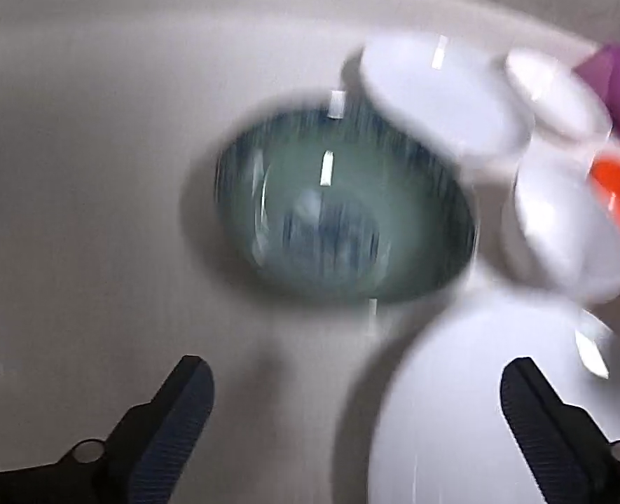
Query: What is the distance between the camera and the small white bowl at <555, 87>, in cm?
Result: Maybe 46.0 cm.
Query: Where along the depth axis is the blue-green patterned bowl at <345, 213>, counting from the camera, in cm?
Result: That's 30.0 cm.
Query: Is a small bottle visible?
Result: No.
